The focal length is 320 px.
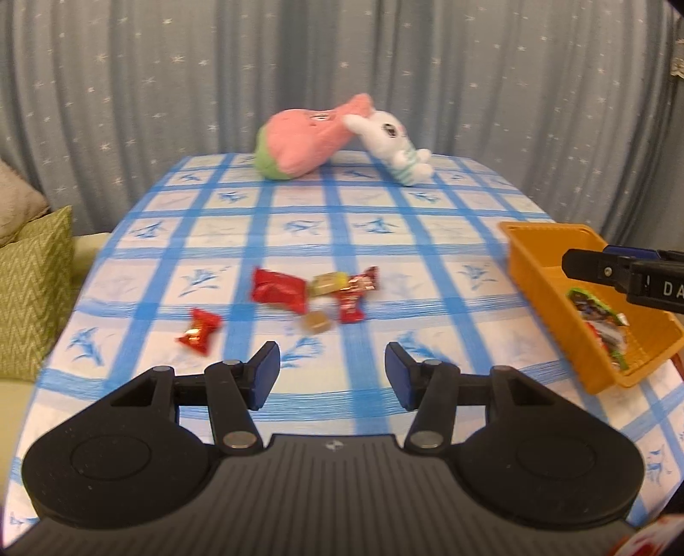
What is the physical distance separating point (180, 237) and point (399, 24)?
0.693m

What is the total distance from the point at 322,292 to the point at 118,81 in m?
0.781

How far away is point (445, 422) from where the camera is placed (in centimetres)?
6.5

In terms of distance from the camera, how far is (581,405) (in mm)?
226

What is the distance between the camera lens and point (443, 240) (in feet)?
1.443

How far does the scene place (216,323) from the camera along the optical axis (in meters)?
0.292

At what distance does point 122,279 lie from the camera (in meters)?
0.341

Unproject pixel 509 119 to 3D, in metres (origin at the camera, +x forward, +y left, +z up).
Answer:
(0.753, -0.513, 0.440)

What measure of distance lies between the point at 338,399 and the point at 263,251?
0.222 metres

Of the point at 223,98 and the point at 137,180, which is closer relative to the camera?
the point at 223,98

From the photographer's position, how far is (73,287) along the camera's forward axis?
697mm

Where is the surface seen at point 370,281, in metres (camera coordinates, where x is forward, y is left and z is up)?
(0.336, -0.039, -0.011)

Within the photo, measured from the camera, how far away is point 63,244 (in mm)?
629

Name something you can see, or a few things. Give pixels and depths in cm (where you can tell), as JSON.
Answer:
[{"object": "orange tray", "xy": [534, 256]}, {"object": "blue curtain", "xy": [342, 63], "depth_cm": 60.9}, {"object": "yellow candy", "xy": [327, 283], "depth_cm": 33.8}, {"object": "pink plush", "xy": [303, 143], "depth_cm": 51.0}, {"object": "red wrapper", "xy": [355, 299], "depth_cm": 32.2}, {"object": "large red packet", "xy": [278, 291], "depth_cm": 30.8}]

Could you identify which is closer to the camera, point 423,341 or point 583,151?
point 423,341

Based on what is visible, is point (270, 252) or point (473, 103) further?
point (473, 103)

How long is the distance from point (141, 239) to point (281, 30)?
0.584 metres

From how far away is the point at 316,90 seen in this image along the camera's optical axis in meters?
0.729
